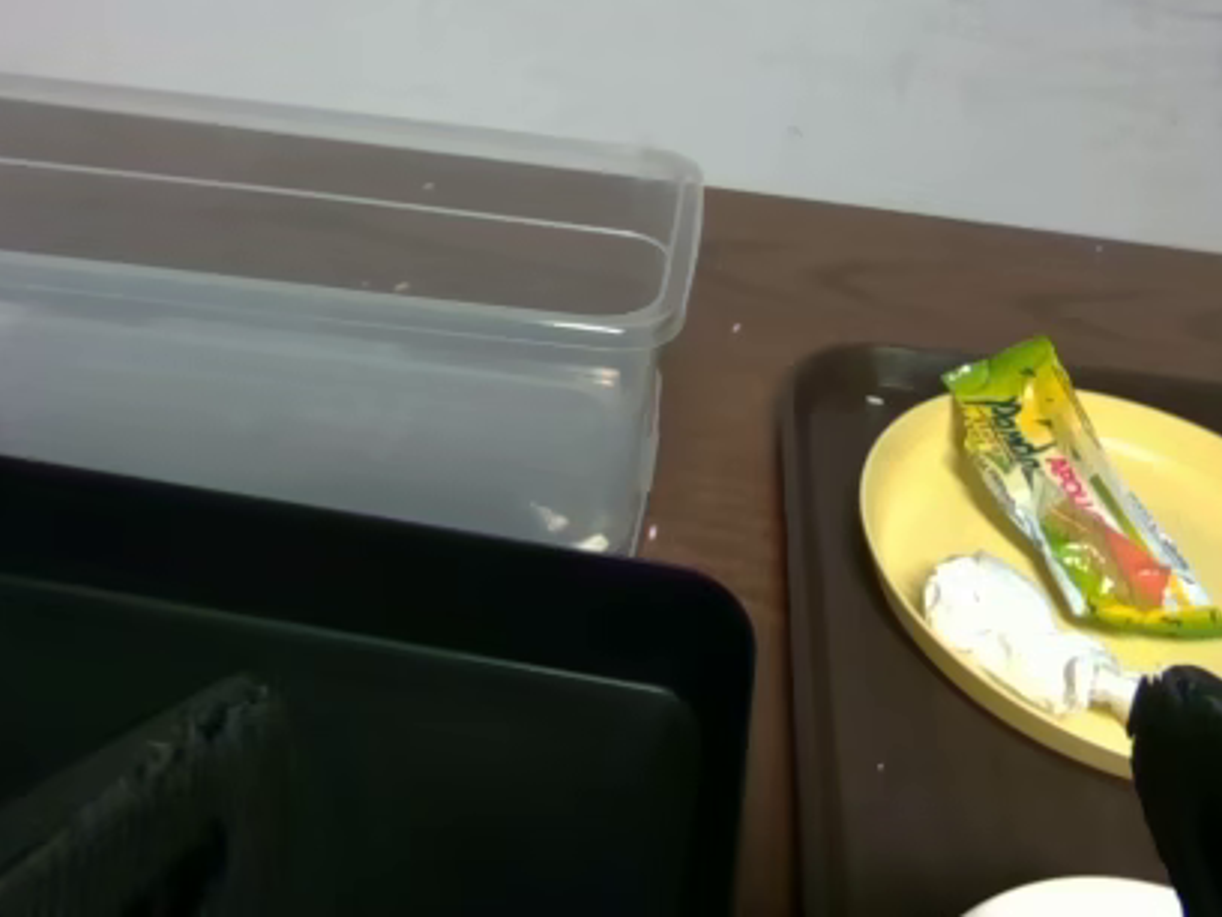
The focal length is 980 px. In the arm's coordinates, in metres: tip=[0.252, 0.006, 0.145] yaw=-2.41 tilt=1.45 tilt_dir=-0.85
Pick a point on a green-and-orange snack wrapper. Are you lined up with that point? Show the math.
Green-and-orange snack wrapper: pixel (1127, 582)
Spot straight below the gripper: below the image
Error right in the image ≈ 0.158 m
Error up in the image ≈ 0.174 m
Image right, in the arm's axes = (cos(yaw), sin(yaw)) = (cos(-2.41), sin(-2.41)) = (-0.744, -0.668)
Image up, in the arm's axes = (-sin(yaw), cos(yaw)) = (0.668, -0.744)
Move = error right × image right + error up × image up = 0.158 × (-0.744, -0.668) + 0.174 × (0.668, -0.744) = (-0.001, -0.235) m
Goal = tip + move = (0.252, 0.006) + (-0.001, -0.235) = (0.251, -0.229) m
Distance to move = √((-0.001)² + (-0.235)²) = 0.235 m
Lined up (within 0.02 m)? 0.235 ≥ 0.02, so no
